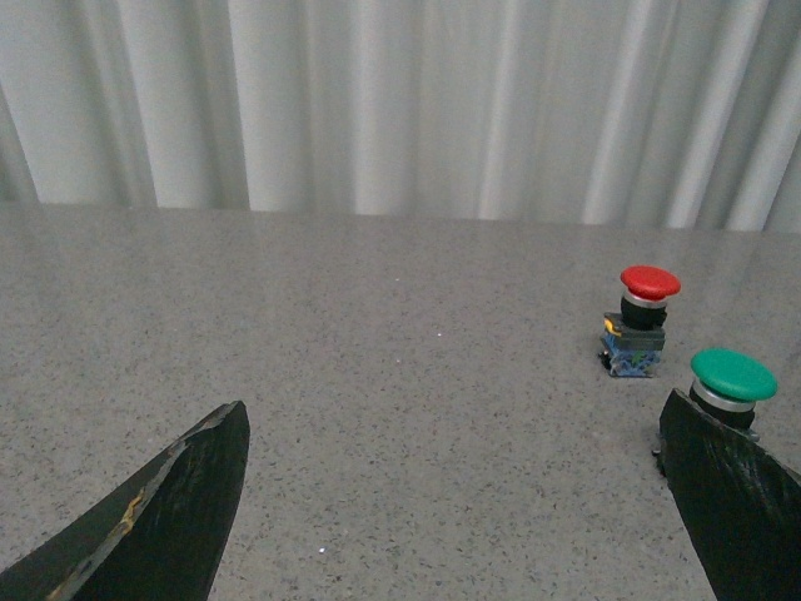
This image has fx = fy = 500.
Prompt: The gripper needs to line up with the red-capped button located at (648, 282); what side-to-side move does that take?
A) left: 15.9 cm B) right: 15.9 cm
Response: B

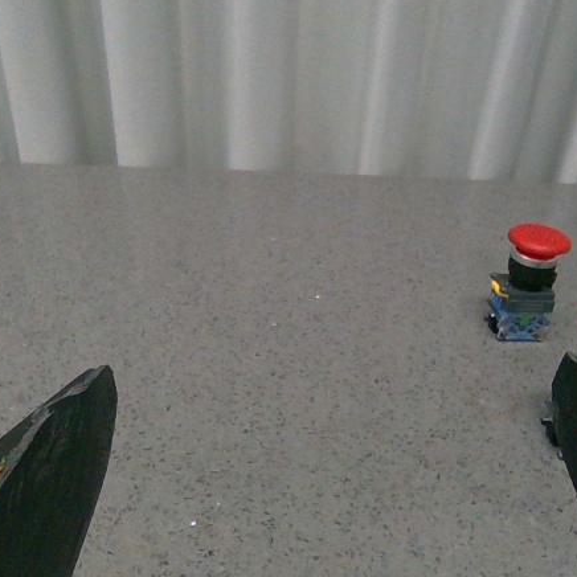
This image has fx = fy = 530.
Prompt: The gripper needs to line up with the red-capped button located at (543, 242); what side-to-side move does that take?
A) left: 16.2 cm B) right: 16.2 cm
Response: B

